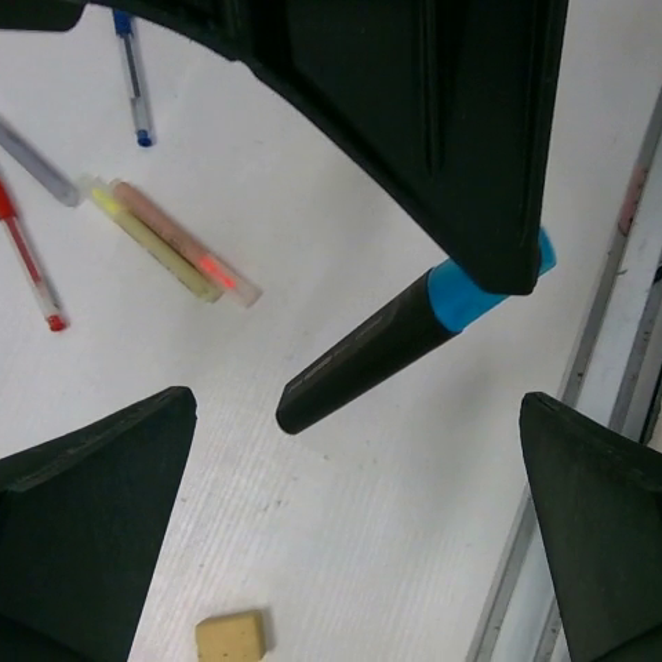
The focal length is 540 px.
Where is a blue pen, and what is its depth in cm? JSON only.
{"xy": [432, 311], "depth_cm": 14.6}
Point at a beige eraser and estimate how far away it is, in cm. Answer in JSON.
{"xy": [224, 637], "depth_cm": 27.3}
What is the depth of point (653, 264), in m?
0.32
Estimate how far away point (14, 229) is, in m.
0.34
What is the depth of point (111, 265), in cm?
32.8
